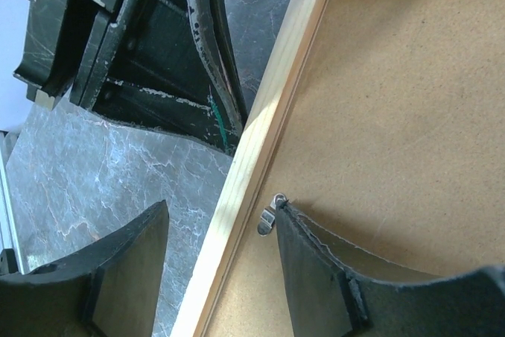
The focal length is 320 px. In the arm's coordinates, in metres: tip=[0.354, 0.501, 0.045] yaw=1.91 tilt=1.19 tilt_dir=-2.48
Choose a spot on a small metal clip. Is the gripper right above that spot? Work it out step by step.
Small metal clip: pixel (267, 223)
Where the gripper would land: (242, 210)
Error right in the image ~ 0.010 m
Error up in the image ~ -0.006 m
Image right, in the arm's axes = (cos(yaw), sin(yaw)) = (cos(1.91), sin(1.91)) = (-0.333, 0.943)
Image up, in the arm's axes = (-sin(yaw), cos(yaw)) = (-0.943, -0.333)
Move = error right * image right + error up * image up = 0.010 * (-0.333, 0.943) + (-0.006) * (-0.943, -0.333) = (0.002, 0.011) m
Goal = tip + move = (0.354, 0.501) + (0.002, 0.011) = (0.356, 0.512) m
Distance to move = sqrt(0.002**2 + 0.011**2) = 0.011 m
Lined up (within 0.02 m)? 0.011 < 0.02, so yes
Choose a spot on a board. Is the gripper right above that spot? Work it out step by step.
Board: pixel (407, 159)
Where the gripper would land: (242, 210)
Error right in the image ~ 0.075 m
Error up in the image ~ 0.016 m
Image right, in the arm's axes = (cos(yaw), sin(yaw)) = (cos(1.91), sin(1.91)) = (-0.333, 0.943)
Image up, in the arm's axes = (-sin(yaw), cos(yaw)) = (-0.943, -0.333)
Move = error right * image right + error up * image up = 0.075 * (-0.333, 0.943) + 0.016 * (-0.943, -0.333) = (-0.040, 0.065) m
Goal = tip + move = (0.354, 0.501) + (-0.040, 0.065) = (0.314, 0.566) m
Distance to move = sqrt((-0.040)**2 + 0.065**2) = 0.076 m
Lined up (within 0.02 m)? 0.076 >= 0.02, so no
